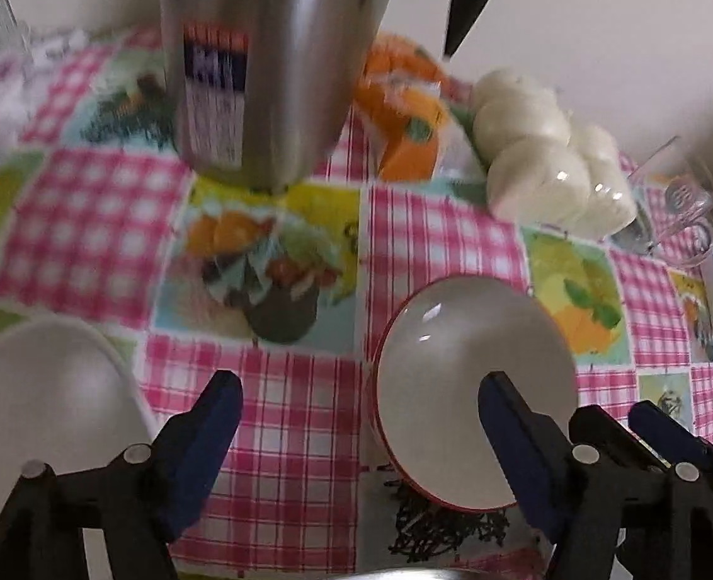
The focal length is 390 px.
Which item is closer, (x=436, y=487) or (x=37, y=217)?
(x=436, y=487)

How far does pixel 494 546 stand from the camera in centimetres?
19.2

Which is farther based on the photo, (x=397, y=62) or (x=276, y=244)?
(x=397, y=62)

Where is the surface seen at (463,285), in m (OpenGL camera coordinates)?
(0.052, 0.002, -0.183)

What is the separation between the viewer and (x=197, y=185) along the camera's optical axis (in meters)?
0.233

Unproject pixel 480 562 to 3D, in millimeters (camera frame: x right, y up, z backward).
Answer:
(76, -168, -186)

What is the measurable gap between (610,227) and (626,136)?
10.68 inches

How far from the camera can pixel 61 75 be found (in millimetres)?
234

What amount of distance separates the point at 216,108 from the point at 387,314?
6.08 inches

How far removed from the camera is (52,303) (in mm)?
176

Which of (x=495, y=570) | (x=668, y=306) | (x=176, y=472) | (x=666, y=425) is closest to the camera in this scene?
(x=176, y=472)

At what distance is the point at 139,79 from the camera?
25.3cm

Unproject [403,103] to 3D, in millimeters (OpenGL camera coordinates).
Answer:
(33, 132, -250)

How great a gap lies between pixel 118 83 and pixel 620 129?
1.955 feet

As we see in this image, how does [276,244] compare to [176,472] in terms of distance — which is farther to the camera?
[276,244]

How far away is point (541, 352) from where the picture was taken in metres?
0.190

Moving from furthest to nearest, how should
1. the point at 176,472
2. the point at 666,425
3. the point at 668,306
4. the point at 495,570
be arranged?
the point at 668,306, the point at 495,570, the point at 666,425, the point at 176,472

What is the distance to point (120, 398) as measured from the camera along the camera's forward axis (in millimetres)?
133

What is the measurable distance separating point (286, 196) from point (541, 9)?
32.5 cm

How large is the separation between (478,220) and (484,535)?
8.72 inches

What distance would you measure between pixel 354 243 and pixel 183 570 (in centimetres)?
22.2

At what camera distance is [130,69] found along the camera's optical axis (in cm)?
25.5

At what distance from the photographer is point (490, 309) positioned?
19.2 centimetres
